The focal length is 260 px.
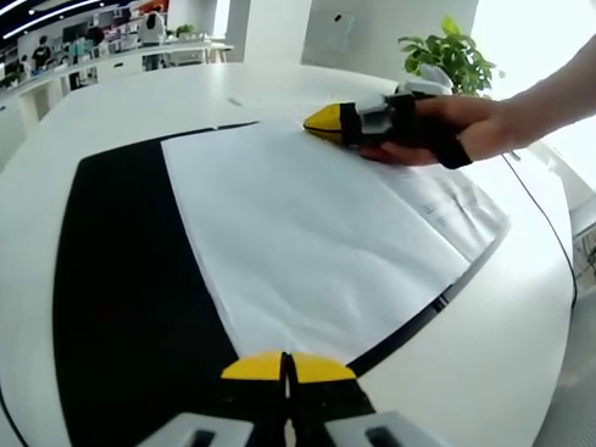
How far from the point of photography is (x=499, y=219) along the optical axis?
0.842ft

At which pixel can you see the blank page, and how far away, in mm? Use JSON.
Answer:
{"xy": [319, 235], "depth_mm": 189}

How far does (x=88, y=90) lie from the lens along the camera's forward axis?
20.57 inches

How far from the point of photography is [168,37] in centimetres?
320.9

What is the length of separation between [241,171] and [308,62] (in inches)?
147.84

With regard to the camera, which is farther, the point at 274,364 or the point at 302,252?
the point at 302,252

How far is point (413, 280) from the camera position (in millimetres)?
168

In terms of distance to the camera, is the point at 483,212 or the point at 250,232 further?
the point at 483,212

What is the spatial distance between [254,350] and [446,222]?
21.2cm

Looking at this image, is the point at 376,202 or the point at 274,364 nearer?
the point at 274,364

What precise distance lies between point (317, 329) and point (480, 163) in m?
0.541

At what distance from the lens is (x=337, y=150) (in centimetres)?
29.4

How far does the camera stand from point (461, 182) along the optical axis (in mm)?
312

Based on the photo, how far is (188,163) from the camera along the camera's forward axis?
0.241m

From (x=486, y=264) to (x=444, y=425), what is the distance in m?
0.169

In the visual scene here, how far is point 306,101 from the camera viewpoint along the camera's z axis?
47.9cm

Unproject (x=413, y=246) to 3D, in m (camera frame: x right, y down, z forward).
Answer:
(0.094, 0.018, 0.192)

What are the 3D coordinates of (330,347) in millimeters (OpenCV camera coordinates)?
(18, 67, 127)
